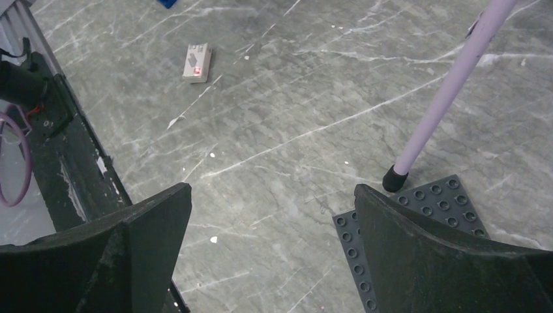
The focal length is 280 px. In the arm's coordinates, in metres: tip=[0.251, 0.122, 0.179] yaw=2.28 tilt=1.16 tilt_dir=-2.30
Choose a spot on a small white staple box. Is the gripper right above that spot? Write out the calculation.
Small white staple box: at (198, 55)
Going straight down, the gripper lands at: (325, 213)
Gap right in the picture ≈ -0.167 m
Gap up in the picture ≈ 0.221 m
Picture right, in the arm's axes = (cos(yaw), sin(yaw)) = (cos(2.28), sin(2.28)) = (-0.651, 0.759)
Picture up, in the arm's axes = (-sin(yaw), cos(yaw)) = (-0.759, -0.651)
Move = gap right · picture right + gap up · picture up = -0.167 · (-0.651, 0.759) + 0.221 · (-0.759, -0.651) = (-0.059, -0.271) m
New position = tip + move = (0.251, 0.122) + (-0.059, -0.271) = (0.192, -0.149) m
Length of the move = √((-0.059)² + (-0.271)²) = 0.277 m
Lined up (within 0.02 m)? 0.277 ≥ 0.02, so no
